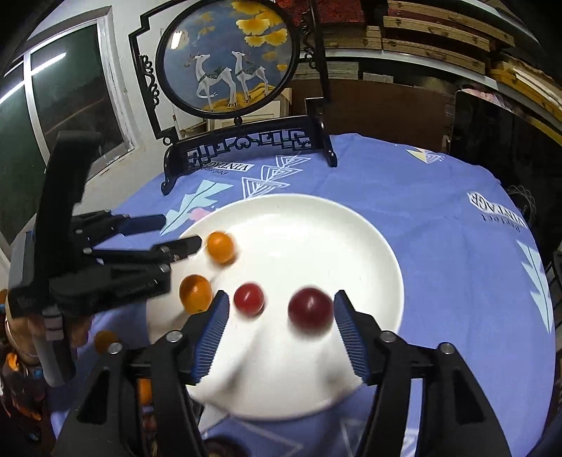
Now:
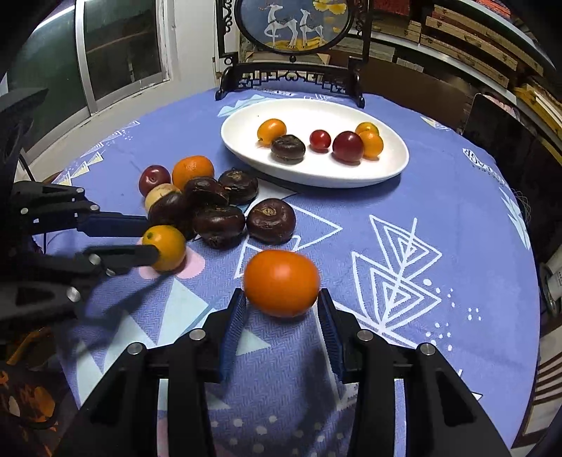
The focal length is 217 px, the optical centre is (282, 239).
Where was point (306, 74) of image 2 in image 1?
[259, 136]
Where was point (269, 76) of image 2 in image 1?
[217, 149]
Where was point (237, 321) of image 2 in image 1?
on the gripper
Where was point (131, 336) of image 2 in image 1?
out of view
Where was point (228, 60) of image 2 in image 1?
[167, 139]
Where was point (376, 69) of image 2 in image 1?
[343, 92]
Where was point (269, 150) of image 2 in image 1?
hidden
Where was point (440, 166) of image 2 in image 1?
[448, 255]
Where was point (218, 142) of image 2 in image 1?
hidden
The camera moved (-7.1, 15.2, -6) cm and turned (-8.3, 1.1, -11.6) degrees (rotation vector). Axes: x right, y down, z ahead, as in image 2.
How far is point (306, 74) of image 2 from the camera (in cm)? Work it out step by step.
Match in image 1: (259, 136)
Lens distortion: too large to triangulate
Estimated depth: about 45.8 cm
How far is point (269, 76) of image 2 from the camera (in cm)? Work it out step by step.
Match in image 1: (217, 149)
Lens distortion: too large to triangulate
Estimated depth: about 47.3 cm
